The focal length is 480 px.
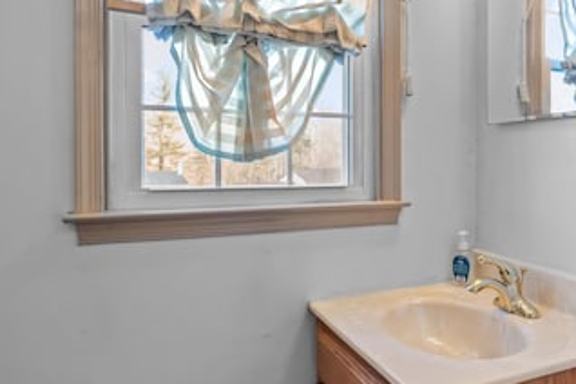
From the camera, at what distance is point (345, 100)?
1.54 meters

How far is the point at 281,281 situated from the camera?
4.83ft

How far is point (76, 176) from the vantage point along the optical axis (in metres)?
1.34

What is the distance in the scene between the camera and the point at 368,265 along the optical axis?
1.54 metres

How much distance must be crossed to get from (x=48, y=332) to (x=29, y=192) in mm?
345

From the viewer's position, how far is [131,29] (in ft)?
4.56

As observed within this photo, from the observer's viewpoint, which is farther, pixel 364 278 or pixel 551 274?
pixel 364 278

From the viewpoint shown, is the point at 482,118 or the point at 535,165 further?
the point at 482,118

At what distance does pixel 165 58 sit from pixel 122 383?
34.0 inches

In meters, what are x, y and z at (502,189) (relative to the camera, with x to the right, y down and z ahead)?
(0.70, -0.01, 1.47)

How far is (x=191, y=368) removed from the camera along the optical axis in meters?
1.44

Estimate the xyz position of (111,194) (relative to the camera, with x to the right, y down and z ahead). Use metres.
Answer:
(-0.44, 0.00, 1.40)

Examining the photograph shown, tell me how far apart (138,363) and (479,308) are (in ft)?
3.06

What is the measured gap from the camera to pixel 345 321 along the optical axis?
1.31 m

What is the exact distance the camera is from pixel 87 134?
133cm

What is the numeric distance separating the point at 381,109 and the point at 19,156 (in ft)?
3.15

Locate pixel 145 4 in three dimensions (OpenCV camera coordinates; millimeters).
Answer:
(-356, -498, 1353)

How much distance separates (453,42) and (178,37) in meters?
0.88

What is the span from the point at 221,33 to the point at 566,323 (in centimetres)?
120

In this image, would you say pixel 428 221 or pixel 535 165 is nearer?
pixel 535 165

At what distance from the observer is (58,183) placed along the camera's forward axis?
134 cm
